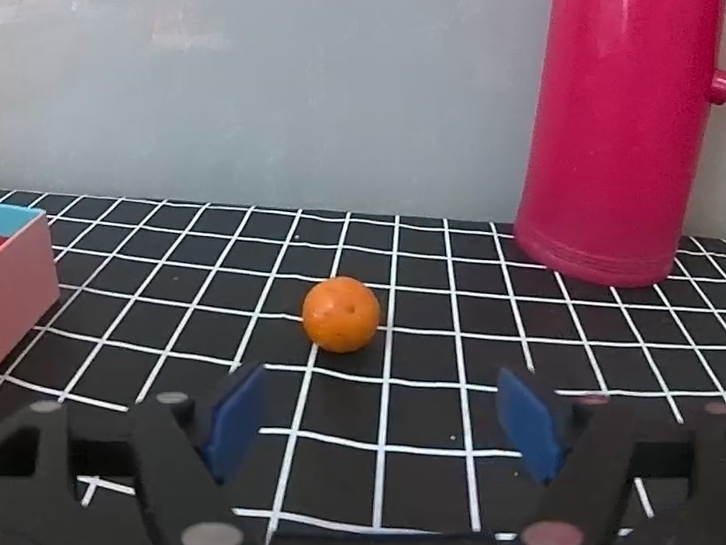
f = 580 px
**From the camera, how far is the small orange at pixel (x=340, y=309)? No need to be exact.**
0.28 m.

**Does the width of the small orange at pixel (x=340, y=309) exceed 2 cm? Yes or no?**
Yes.

